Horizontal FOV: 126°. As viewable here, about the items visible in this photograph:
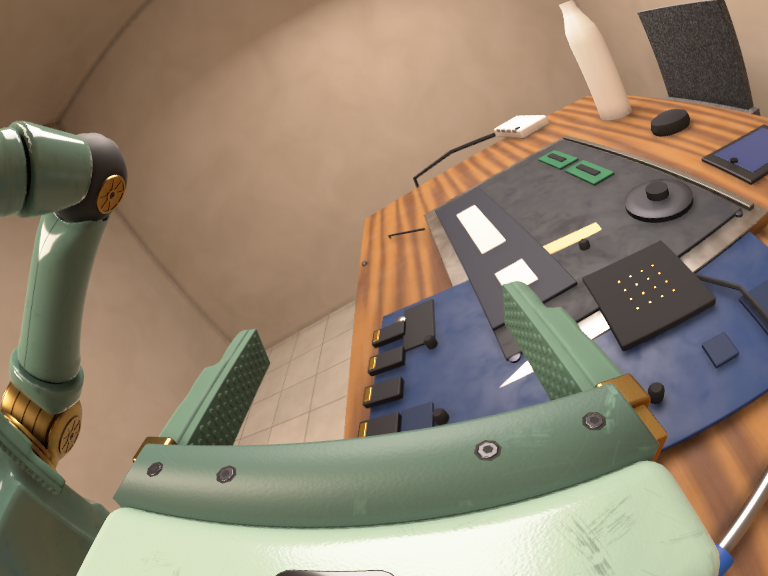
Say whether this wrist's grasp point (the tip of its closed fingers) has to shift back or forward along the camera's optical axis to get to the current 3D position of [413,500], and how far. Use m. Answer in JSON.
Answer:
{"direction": "back", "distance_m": 0.104}

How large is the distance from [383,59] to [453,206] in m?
1.52

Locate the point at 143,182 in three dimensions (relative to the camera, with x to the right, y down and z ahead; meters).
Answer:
(-1.745, -0.766, 2.029)

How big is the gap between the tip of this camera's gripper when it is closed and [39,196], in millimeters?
274

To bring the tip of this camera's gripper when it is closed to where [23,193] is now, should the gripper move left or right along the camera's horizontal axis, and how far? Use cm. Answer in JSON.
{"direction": "left", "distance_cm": 26.1}

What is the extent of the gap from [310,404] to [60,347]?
1.68 metres

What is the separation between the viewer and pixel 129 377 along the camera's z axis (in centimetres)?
169.2

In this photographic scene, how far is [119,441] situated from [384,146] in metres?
2.34

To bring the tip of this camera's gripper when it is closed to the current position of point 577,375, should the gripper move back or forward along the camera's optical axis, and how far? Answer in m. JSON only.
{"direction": "back", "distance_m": 0.070}

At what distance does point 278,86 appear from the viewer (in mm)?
1795

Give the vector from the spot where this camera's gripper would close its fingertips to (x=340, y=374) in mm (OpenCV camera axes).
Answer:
(-241, 467, 1747)

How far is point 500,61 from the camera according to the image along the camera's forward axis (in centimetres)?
172.9

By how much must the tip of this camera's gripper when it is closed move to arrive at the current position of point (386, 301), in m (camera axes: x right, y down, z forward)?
(0.007, 0.009, 0.522)

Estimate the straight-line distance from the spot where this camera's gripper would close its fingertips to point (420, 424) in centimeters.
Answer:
24.7

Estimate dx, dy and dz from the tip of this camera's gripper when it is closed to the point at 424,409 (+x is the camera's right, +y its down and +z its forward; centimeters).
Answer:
(4.7, 11.8, 21.9)

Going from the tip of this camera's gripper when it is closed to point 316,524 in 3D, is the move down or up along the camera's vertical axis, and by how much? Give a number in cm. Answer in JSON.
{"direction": "down", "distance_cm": 2.1}

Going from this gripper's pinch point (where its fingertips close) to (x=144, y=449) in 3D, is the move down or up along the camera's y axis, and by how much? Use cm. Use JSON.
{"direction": "down", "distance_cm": 2.3}

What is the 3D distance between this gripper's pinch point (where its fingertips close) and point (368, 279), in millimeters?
654

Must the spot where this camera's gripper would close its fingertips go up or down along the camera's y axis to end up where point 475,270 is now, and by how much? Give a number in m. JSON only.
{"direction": "up", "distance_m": 0.044}

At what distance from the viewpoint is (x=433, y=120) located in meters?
1.93
